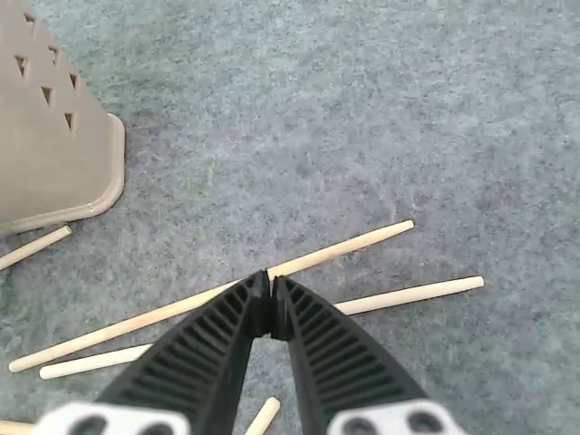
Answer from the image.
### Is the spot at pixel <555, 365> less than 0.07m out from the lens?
no

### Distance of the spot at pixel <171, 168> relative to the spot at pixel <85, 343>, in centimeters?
around 9.7cm

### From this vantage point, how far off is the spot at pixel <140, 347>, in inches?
around 7.0in

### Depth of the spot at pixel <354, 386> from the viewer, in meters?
around 0.086m

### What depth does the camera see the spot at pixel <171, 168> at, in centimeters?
around 22.6cm

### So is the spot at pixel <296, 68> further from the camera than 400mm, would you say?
no

